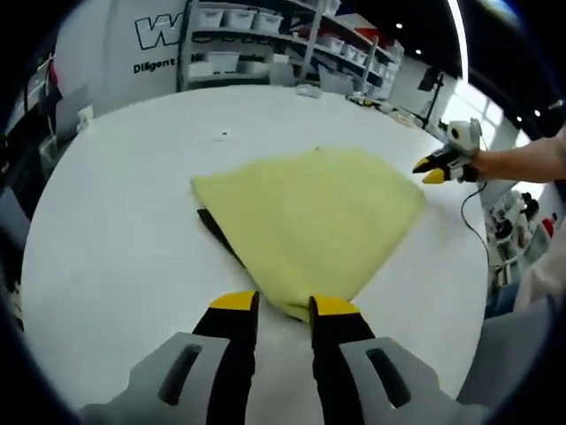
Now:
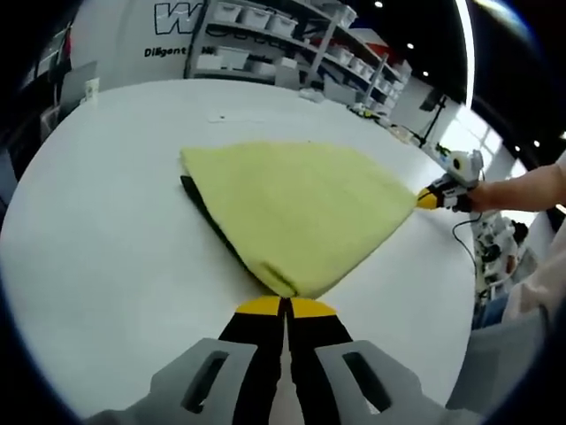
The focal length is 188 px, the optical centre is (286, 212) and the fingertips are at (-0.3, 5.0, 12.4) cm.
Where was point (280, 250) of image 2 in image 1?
[300, 274]
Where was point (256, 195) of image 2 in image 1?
[271, 221]
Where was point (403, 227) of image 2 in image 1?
[416, 224]
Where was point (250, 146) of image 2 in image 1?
[257, 165]
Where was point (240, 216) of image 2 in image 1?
[260, 246]
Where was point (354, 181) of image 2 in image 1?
[362, 185]
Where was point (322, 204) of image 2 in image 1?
[333, 219]
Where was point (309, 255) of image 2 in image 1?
[326, 274]
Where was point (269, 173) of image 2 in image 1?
[279, 195]
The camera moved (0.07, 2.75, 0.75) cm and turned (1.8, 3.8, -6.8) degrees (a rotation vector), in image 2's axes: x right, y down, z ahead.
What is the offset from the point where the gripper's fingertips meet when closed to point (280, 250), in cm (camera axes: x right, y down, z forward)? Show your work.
Same point in image 1: (300, 274)
Lens distortion: small
Without the rotation = (300, 274) rotated by (-1.8, -3.8, 6.8) degrees = (280, 281)
Disparity in y = 281 − 250 = 31 px
Pixels from centre = 281 − 212 = 69 px
Depth = (focal length × move down − pixels from centre × move ahead) ÷ disparity = (188 × 2.75 − 69 × 0.75) ÷ 31 = (517 − 51.75) ÷ 31 = 465.25 ÷ 31 = 15.0 cm
Right of the camera = (x − centre x) × depth ÷ focal length = (280 − 286) × 15.0 ÷ 188 = -0.5 cm
Down from the camera = (y − centre y) × depth ÷ focal length = (250 − 212) × 15.0 ÷ 188 = 3.0 cm
Offset = (right, down, depth) − fingertips = (-0.5, 3.0, 15.0) − (-0.3, 5.0, 12.4) = (-0.2, -2.0, 2.6) cm
Would the fingertips close on that exact spot? no
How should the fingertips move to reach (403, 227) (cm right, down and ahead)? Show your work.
Same point in image 1: (416, 224)
Lens distortion: too large to triangulate
Estimated depth ≈ 25.8 cm
Right of the camera ≈ 18.7 cm
Down from the camera ≈ 2.4 cm
Offset = (right, down, depth) − fingertips = (18.7, 2.4, 25.8) − (-0.3, 5.0, 12.4) = (19.0, -2.6, 13.4) cm
Would the fingertips close on that exact spot? no
